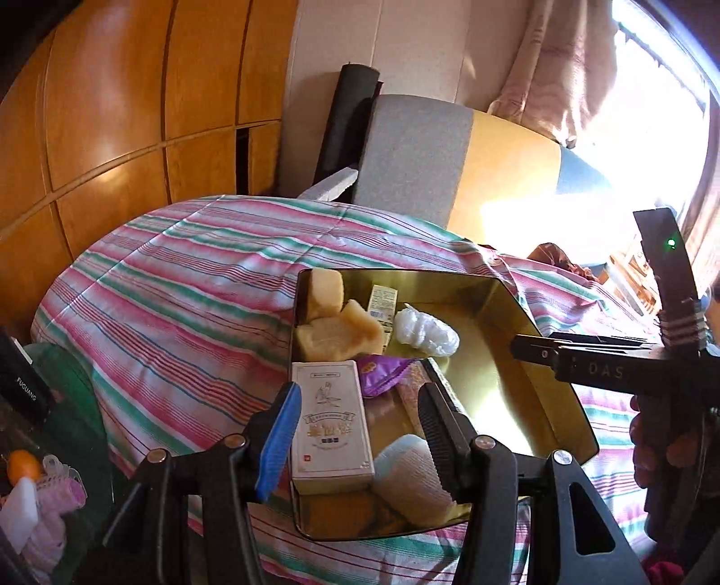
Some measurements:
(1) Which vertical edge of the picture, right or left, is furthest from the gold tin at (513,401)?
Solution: left
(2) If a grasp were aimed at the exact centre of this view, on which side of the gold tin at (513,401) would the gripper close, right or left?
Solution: left
